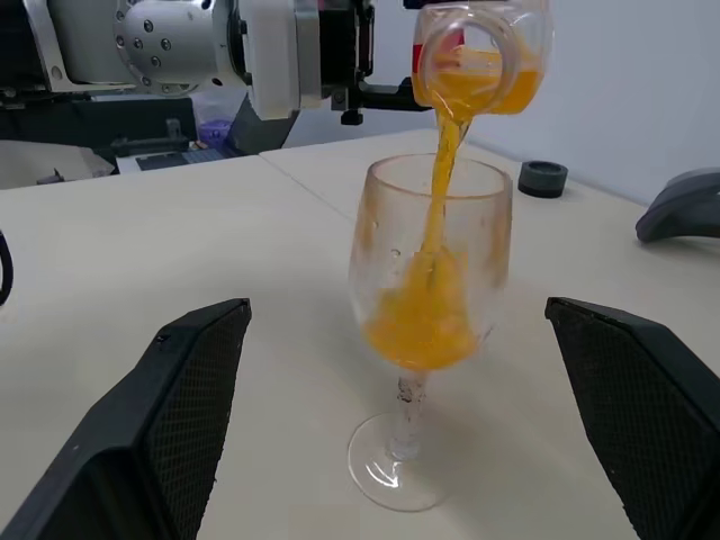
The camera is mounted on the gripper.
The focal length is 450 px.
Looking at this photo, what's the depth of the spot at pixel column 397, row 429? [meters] That's 0.265 m.
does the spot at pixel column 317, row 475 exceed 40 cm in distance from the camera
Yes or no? No.
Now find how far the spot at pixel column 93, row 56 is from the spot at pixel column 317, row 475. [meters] I get 0.265 m.
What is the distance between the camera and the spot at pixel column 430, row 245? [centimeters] About 17.0 cm from the camera.
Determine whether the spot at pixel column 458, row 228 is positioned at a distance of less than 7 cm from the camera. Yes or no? No.
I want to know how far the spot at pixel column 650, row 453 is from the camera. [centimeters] The spot at pixel column 650, row 453 sits about 6.8 cm away.
